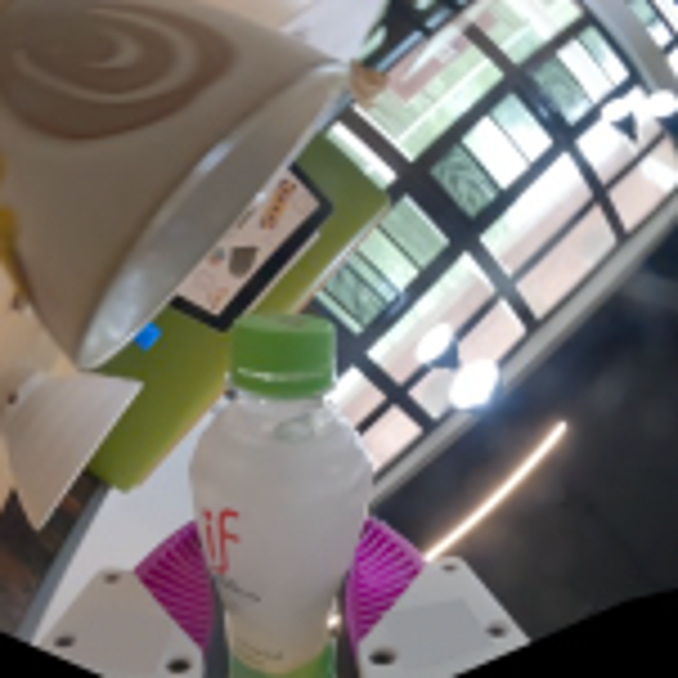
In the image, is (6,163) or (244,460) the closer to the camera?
(6,163)

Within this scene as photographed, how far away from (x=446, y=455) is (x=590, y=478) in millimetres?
1382

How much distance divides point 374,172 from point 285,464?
3063mm

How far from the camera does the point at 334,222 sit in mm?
1066

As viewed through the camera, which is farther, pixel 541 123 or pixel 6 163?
pixel 541 123

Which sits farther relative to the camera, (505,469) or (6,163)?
(505,469)

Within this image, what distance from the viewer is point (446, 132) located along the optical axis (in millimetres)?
2665

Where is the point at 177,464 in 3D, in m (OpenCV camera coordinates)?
(-0.866, 0.687, 1.937)

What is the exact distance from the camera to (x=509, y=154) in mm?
2740

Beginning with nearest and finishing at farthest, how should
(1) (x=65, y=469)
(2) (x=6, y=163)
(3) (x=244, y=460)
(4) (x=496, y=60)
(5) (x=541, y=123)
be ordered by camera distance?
(2) (x=6, y=163) → (3) (x=244, y=460) → (1) (x=65, y=469) → (4) (x=496, y=60) → (5) (x=541, y=123)

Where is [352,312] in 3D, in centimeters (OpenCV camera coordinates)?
(11.2, -21.6, 314.4)

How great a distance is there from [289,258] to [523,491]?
2.840 m

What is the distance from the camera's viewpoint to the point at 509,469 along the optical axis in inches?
110.98

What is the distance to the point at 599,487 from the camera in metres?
2.165

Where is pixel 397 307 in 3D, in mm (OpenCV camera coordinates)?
(476, -255, 3153)

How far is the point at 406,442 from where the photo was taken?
3563mm

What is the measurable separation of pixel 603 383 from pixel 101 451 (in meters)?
3.329

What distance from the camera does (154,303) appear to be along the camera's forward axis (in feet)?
0.435

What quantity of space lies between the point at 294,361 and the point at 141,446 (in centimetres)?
128.0

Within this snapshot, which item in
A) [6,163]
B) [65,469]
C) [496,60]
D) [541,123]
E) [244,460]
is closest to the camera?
[6,163]

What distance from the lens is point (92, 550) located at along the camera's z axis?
1049 millimetres

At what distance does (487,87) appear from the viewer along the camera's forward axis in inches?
100.05

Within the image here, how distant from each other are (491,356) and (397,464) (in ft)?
4.329
